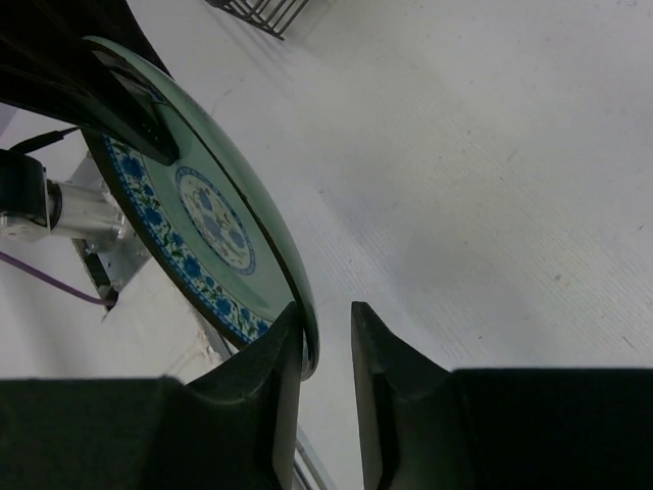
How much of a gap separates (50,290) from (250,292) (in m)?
0.534

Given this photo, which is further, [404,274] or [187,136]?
[404,274]

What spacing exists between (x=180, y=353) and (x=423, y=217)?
309mm

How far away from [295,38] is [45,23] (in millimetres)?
352

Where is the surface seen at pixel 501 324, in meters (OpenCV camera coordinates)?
(0.134, 0.060, 0.314)

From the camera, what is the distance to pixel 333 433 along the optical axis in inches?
14.58

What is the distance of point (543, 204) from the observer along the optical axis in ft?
1.010

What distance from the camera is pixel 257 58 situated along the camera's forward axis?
44.6 cm

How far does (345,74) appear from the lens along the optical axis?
395mm

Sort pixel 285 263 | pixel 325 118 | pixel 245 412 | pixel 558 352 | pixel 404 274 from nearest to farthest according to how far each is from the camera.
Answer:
1. pixel 245 412
2. pixel 285 263
3. pixel 558 352
4. pixel 404 274
5. pixel 325 118

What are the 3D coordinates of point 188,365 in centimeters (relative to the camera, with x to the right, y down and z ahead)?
(-16.0, 13.2, 44.6)

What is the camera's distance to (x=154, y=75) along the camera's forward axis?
0.398ft

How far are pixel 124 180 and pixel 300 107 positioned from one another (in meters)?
0.252

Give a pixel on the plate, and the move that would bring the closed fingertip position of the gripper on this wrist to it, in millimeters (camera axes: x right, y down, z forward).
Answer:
(204, 204), offset (-52, -42, 23)

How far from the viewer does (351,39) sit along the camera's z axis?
15.55 inches

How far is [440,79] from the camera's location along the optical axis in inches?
13.86

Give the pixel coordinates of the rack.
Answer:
(260, 12)

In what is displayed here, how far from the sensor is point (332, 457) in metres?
0.369

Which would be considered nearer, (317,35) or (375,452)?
(375,452)
